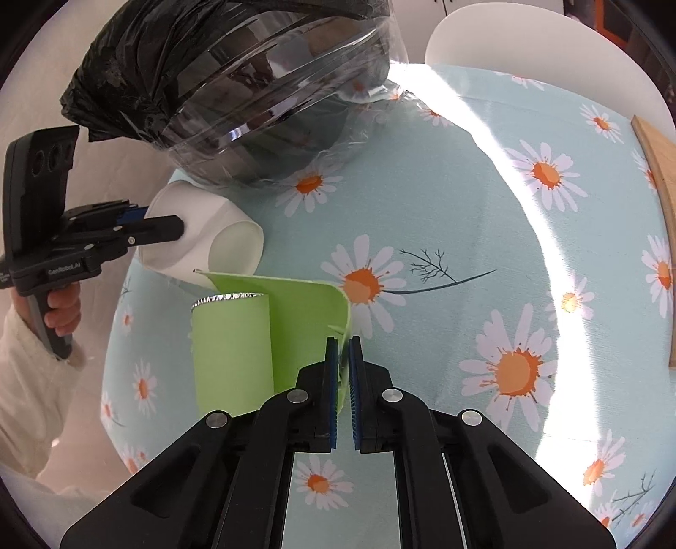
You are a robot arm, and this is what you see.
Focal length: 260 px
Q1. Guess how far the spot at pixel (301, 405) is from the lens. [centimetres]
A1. 7.3

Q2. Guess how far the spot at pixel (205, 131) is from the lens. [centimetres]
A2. 11.8

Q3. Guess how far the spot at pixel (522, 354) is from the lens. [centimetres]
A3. 10.9

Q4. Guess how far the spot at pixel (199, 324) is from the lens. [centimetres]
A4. 13.4

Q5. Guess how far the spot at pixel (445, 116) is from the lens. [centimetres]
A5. 17.0

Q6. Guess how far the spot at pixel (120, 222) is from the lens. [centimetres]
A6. 14.7

